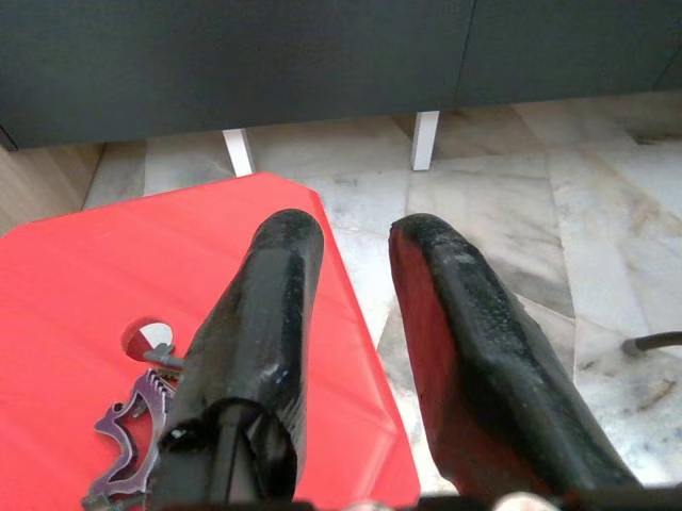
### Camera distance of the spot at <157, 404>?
21.5 cm

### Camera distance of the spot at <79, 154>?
96.4 cm

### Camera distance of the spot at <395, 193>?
96.1 cm

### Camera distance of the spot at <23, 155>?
79.3 cm

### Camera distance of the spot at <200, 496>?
6.2 cm

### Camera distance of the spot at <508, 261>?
84.0 cm

